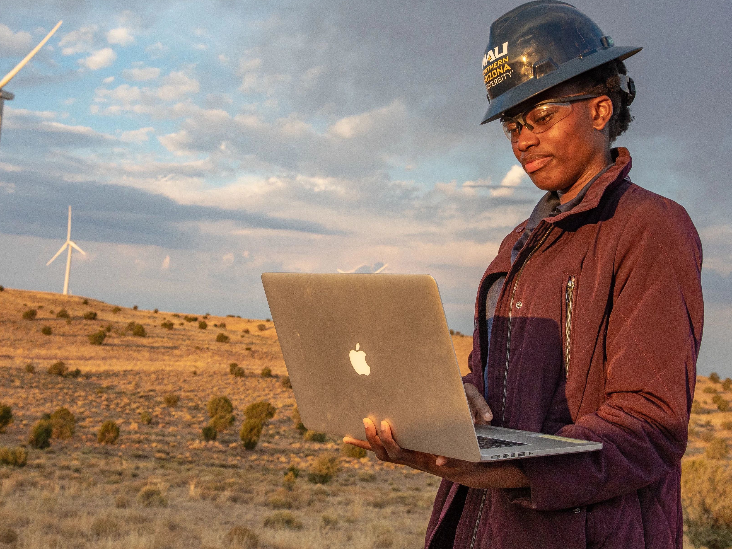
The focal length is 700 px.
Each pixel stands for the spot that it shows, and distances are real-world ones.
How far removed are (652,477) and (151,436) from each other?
2636 centimetres

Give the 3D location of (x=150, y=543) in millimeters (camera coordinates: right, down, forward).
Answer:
(-3571, 4443, 11417)

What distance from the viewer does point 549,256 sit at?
2.51 meters

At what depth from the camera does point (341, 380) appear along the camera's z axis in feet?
7.97

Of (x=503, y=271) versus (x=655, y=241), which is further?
(x=503, y=271)

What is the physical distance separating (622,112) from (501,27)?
23.6 inches

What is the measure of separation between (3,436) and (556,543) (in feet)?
85.1

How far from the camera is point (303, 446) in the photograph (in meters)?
27.4

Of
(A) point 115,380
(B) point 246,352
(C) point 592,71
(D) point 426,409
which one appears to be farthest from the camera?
(B) point 246,352

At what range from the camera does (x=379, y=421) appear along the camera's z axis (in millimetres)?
2275

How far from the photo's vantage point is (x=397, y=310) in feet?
6.70

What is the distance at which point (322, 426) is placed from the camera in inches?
103

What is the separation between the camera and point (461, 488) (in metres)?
2.69

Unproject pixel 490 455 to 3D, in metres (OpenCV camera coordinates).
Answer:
(0.32, 0.46, 1.82)

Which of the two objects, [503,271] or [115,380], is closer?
[503,271]

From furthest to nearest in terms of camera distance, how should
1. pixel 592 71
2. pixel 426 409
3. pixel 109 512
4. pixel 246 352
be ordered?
pixel 246 352 > pixel 109 512 > pixel 592 71 > pixel 426 409

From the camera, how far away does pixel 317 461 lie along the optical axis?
22.3 meters

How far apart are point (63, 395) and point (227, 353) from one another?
18.8 meters

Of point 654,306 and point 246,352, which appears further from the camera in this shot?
point 246,352

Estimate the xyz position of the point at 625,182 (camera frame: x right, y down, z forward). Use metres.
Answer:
(0.89, -0.32, 2.45)

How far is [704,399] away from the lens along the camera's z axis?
48.6 meters

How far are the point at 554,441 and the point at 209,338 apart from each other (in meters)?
56.2

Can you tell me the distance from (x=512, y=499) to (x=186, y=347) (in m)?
50.5
